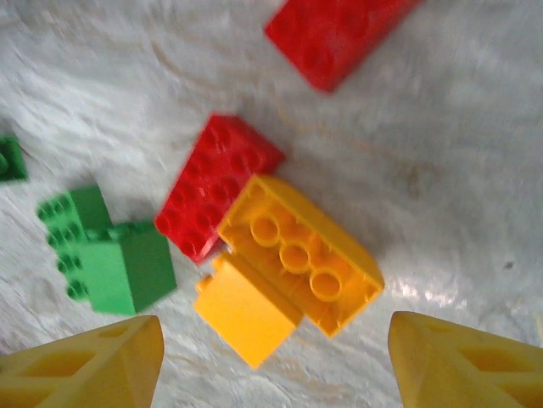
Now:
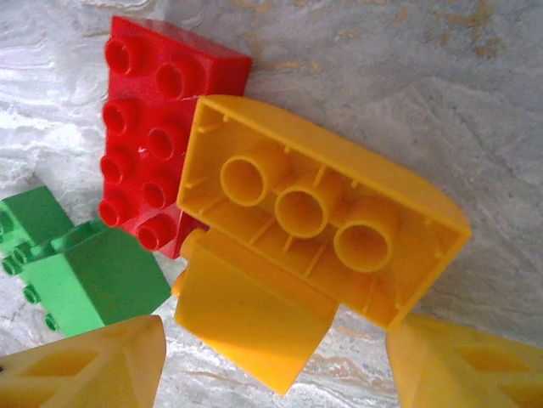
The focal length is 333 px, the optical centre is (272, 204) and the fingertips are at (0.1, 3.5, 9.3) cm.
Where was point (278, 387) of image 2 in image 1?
[253, 361]
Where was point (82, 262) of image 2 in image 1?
[130, 252]
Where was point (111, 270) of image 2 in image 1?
[145, 262]
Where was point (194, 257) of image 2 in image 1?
[223, 268]
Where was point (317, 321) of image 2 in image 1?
[289, 323]
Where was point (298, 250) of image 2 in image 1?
[287, 278]
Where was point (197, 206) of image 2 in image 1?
[231, 238]
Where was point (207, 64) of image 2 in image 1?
[261, 157]
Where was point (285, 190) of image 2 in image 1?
[288, 242]
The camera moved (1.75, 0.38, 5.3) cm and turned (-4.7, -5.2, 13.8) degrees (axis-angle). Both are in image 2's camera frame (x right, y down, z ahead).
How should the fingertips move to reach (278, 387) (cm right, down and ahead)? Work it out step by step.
In image 1: (253, 361)
Lens distortion: small
Corrected for the turn = (253, 361) rotated by (4.7, 5.2, -13.8) degrees = (317, 326)
Parallax in y = 326 − 387 = -61 px
Pixels from centre = 326 − 204 = 122 px
Depth = (focal length × move down − pixels from centre × move ahead) / parallax = (333 × 0.38 − 122 × 5.3) / (-61) = (126.54 − 646.6) / (-61) = -520.06 / (-61) = 8.5 cm
Right of the camera = (x − centre x) × depth / focal length = (278 − 272) × 8.5 / 333 = 0.2 cm
Down from the camera = (y − centre y) × depth / focal length = (387 − 204) × 8.5 / 333 = 4.7 cm
From the fingertips = (right, down, depth) − fingertips = (0.2, 4.7, 8.5) − (0.1, 3.5, 9.3) = (0.1, 1.2, -0.8) cm
Between the fingers? yes
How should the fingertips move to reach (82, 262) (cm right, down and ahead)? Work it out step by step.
In image 1: (130, 252)
Lens distortion: small
Corrected for the turn = (130, 252) rotated by (4.7, 5.2, -13.8) degrees = (177, 251)
Parallax in x = 177 − 82 = 95 px
Pixels from centre = 177 − 272 = -95 px
Depth = (focal length × move right − pixels from centre × move ahead) / parallax = (333 × 1.75 − (-95) × 5.3) / 95 = (582.75 − (-503.5)) / 95 = 1086.25 / 95 = 11.4 cm
Right of the camera = (x − centre x) × depth / focal length = (82 − 272) × 11.4 / 333 = -6.5 cm
Down from the camera = (y − centre y) × depth / focal length = (262 − 204) × 11.4 / 333 = 2.0 cm
From the fingertips = (right, down, depth) − fingertips = (-6.5, 2.0, 11.4) − (0.1, 3.5, 9.3) = (-6.6, -1.5, 2.1) cm
Between the fingers? no
